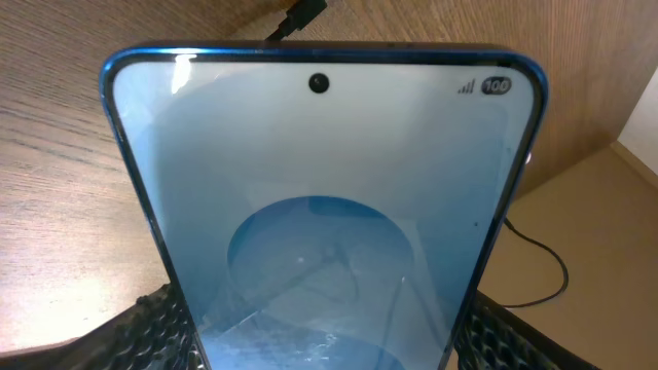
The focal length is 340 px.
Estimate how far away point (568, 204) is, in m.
0.727
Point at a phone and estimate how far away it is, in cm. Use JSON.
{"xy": [325, 155], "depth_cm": 6.2}
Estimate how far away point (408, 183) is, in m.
0.065
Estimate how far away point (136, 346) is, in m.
0.072
